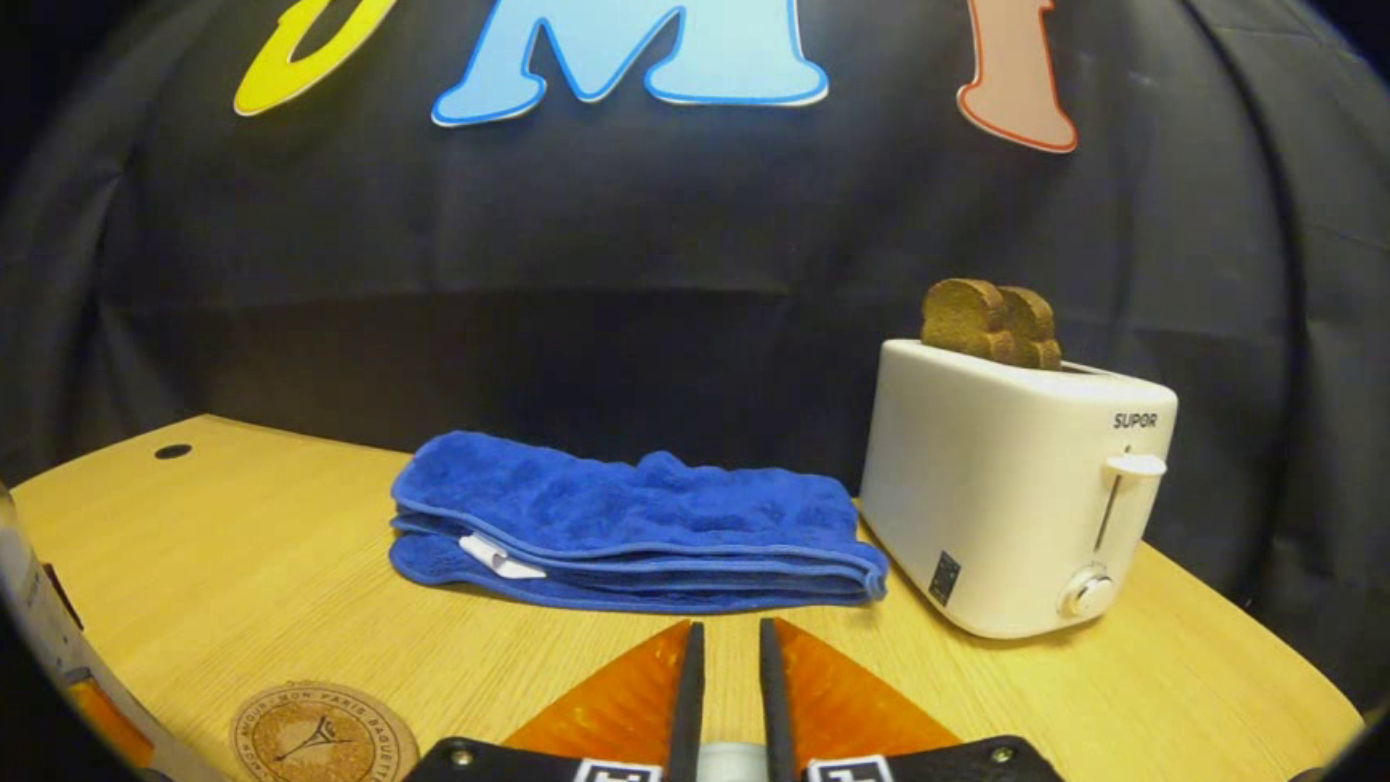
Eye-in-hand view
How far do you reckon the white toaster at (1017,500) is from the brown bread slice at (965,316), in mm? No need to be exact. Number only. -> 148
